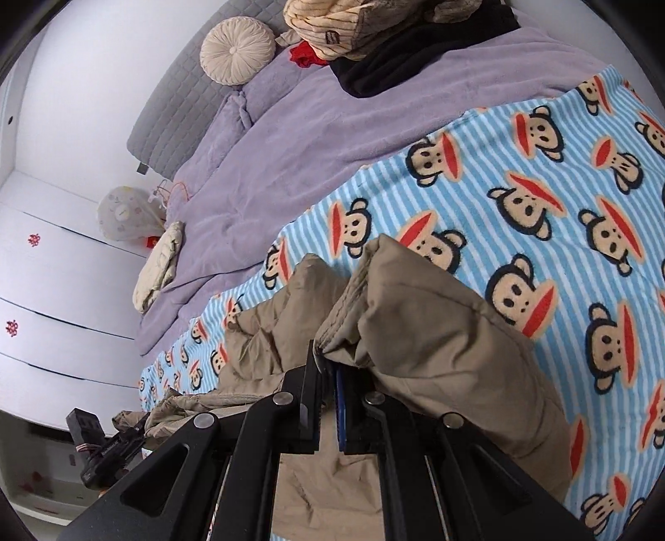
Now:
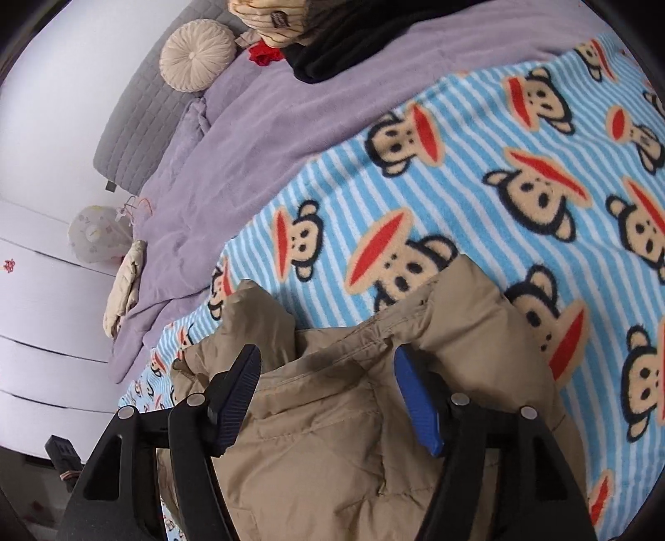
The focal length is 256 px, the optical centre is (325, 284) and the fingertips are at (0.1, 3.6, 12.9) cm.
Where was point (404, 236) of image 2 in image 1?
[430, 229]
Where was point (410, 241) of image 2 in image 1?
[435, 232]
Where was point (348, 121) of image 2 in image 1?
[392, 138]
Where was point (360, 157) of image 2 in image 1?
[401, 169]
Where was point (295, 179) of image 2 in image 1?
[349, 181]
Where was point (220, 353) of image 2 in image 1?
[283, 310]
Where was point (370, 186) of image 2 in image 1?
[408, 192]
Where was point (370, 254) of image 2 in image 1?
[406, 240]
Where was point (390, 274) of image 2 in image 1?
[420, 253]
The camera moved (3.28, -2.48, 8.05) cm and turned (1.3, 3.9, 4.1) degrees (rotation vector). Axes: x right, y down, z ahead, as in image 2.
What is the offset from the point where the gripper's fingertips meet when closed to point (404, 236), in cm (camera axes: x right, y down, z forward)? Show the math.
In image 1: (430, 229)
Lens distortion: small
Corrected for the turn = (430, 229) rotated by (-1.3, -3.9, -4.1) degrees = (406, 230)
Disparity in y = 230 − 236 = -6 px, too small to triangulate
Estimated depth ≈ 17.8 cm
Right of the camera ≈ 5.7 cm
Down from the camera ≈ -3.5 cm
Offset = (right, down, depth) − fingertips = (5.7, -3.5, 17.8) − (0.1, 3.6, 12.9) = (5.6, -7.1, 4.9) cm
Between the fingers? no
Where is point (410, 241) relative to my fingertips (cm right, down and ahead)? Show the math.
In image 1: (435, 232)
Lens distortion: small
Corrected for the turn = (435, 232) rotated by (-1.3, -3.9, -4.1) degrees = (411, 232)
Disparity in y = 232 − 241 = -9 px, too small to triangulate
Estimated depth ≈ 17.5 cm
Right of the camera ≈ 6.1 cm
Down from the camera ≈ -3.1 cm
Offset = (right, down, depth) − fingertips = (6.1, -3.1, 17.5) − (0.1, 3.6, 12.9) = (6.0, -6.7, 4.6) cm
Between the fingers? no
